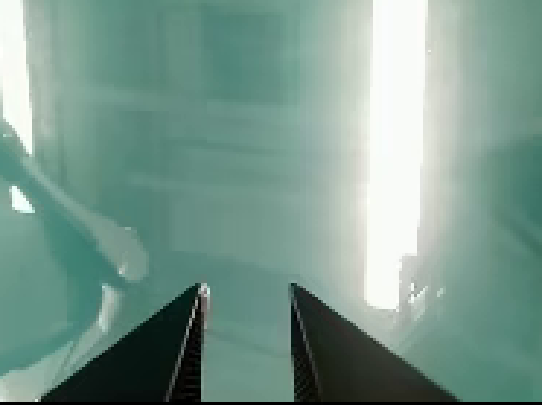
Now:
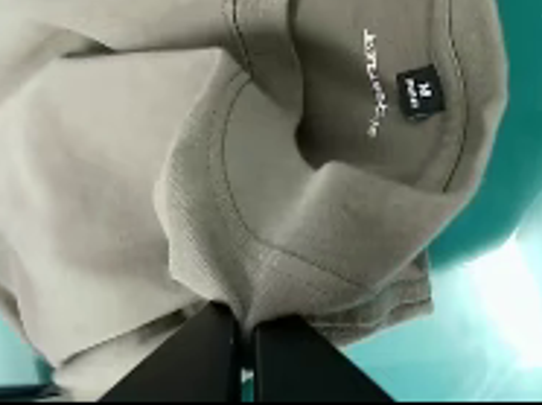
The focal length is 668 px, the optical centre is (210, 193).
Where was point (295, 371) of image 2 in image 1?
on the gripper
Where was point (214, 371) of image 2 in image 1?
on the gripper
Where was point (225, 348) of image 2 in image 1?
on the gripper
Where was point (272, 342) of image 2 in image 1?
on the gripper
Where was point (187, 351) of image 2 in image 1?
on the gripper
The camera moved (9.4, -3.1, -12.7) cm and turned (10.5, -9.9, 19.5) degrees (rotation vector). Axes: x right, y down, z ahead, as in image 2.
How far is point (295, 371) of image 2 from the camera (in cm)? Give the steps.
Same point in image 1: it moves with the camera, so can't triangulate
Depth by eye ≈ 13.8 cm
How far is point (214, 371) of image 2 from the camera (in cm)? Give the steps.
Same point in image 1: it moves with the camera, so can't triangulate
Depth by eye ≈ 13.9 cm
